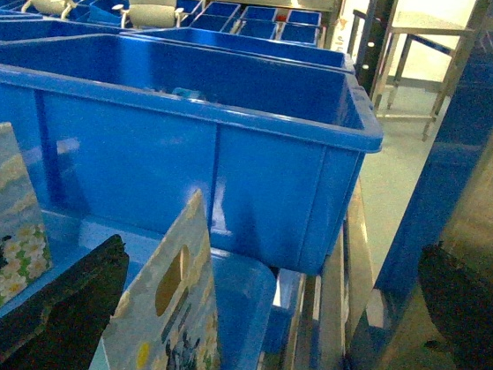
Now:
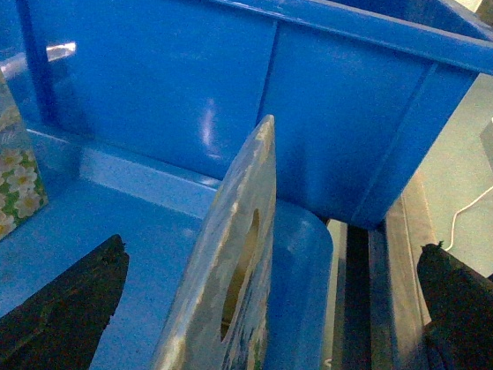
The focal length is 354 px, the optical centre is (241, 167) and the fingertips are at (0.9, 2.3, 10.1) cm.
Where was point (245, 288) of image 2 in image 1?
[180, 295]
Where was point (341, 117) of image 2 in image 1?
[272, 189]
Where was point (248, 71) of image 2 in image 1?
[202, 158]
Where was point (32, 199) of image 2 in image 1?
[40, 263]
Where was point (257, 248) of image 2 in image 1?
[189, 272]
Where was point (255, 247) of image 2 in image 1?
[187, 270]
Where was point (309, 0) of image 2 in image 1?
[236, 110]
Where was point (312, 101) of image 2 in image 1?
[250, 178]
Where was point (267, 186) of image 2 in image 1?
[196, 232]
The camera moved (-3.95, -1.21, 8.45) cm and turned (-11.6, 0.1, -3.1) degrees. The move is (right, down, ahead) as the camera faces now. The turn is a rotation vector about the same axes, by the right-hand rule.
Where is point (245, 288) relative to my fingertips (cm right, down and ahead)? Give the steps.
Match in image 1: (180, 295)
Lens distortion: small
With the camera's turn undone = (180, 295) rotated by (11.6, -0.1, 3.1) degrees = (178, 215)
Parallax in y = 215 − 288 = -73 px
Pixels from centre = 215 − 167 = 48 px
Depth = (focal length × move down − pixels from centre × move ahead) / parallax = (354 × (-1.21) − 48 × 8.45) / (-73) = (-428.34 − 405.6) / (-73) = -833.94 / (-73) = 11.4 cm
Right of the camera = (x − centre x) × depth / focal length = (245 − 241) × 11.4 / 354 = 0.1 cm
Down from the camera = (y − centre y) × depth / focal length = (288 − 167) × 11.4 / 354 = 3.9 cm
From the fingertips = (right, down, depth) − fingertips = (0.1, 3.9, 11.4) − (0.9, 2.3, 10.1) = (-0.8, 1.6, 1.3) cm
Would closing now pinch that exact spot? no
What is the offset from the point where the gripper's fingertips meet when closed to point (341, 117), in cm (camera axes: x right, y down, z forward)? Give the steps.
Match in image 1: (272, 189)
Lens distortion: small
With the camera's turn undone = (272, 189) rotated by (11.6, -0.1, 3.1) degrees = (272, 119)
Parallax in x = 272 − 341 = -69 px
Pixels from centre = 272 − 241 = 31 px
Depth = (focal length × move right − pixels from centre × move ahead) / parallax = (354 × (-3.95) − 31 × 8.45) / (-69) = (-1398.3 − 261.95) / (-69) = -1660.25 / (-69) = 24.1 cm
Right of the camera = (x − centre x) × depth / focal length = (341 − 241) × 24.1 / 354 = 6.8 cm
Down from the camera = (y − centre y) × depth / focal length = (117 − 167) × 24.1 / 354 = -3.4 cm
From the fingertips = (right, down, depth) − fingertips = (6.8, -3.4, 24.1) − (0.9, 2.3, 10.1) = (5.9, -5.7, 14.0) cm
Would closing now pinch that exact spot? no
